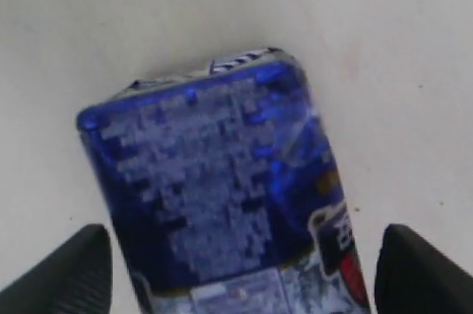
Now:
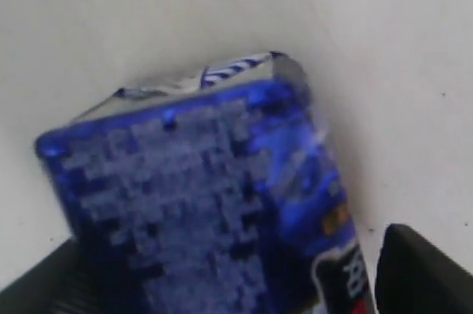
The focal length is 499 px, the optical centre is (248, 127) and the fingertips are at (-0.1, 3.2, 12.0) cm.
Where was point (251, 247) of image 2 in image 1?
[259, 201]
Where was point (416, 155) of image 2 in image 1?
[398, 140]
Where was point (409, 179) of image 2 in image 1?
[392, 162]
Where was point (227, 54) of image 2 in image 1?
[230, 52]
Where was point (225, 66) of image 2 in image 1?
[230, 59]
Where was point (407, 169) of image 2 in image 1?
[390, 153]
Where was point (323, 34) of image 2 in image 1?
[316, 32]
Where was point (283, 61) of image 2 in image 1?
[281, 53]
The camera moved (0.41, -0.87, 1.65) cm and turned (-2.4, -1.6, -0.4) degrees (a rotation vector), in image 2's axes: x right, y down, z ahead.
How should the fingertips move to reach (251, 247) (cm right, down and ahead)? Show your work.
Same point in image 1: (259, 201)
Lens distortion: small
Corrected for the turn = (259, 201) rotated by (2.4, 1.6, 0.4) degrees = (272, 180)
Shift in y = 180 - 247 = -67 px
Pixels from centre = 180 - 127 = 53 px
Depth = (focal length × move down - pixels from centre × move ahead) / shift = (499 × (-0.87) - 53 × 1.65) / (-67) = (-434.13 - 87.45) / (-67) = -521.58 / (-67) = 7.8 cm
Right of the camera = (x - centre x) × depth / focal length = (251 - 248) × 7.8 / 499 = 0.0 cm
Down from the camera = (y - centre y) × depth / focal length = (247 - 127) × 7.8 / 499 = 1.9 cm
Offset = (right, down, depth) - fingertips = (0.0, 1.9, 7.8) - (-0.1, 3.2, 12.0) = (0.1, -1.3, -4.2) cm
Between the fingers? no
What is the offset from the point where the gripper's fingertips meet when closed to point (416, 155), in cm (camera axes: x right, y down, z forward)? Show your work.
Same point in image 1: (398, 140)
Lens distortion: small
Corrected for the turn = (398, 140) rotated by (2.4, 1.6, 0.4) degrees = (413, 120)
Shift in y = 120 - 155 = -35 px
Pixels from centre = 120 - 127 = -7 px
Depth = (focal length × move down - pixels from centre × move ahead) / shift = (499 × (-0.87) - (-7) × 1.65) / (-35) = (-434.13 - (-11.55)) / (-35) = -422.58 / (-35) = 12.1 cm
Right of the camera = (x - centre x) × depth / focal length = (416 - 248) × 12.1 / 499 = 4.1 cm
Down from the camera = (y - centre y) × depth / focal length = (155 - 127) × 12.1 / 499 = 0.7 cm
Offset = (right, down, depth) - fingertips = (4.1, 0.7, 12.1) - (-0.1, 3.2, 12.0) = (4.2, -2.5, 0.1) cm
Between the fingers? no
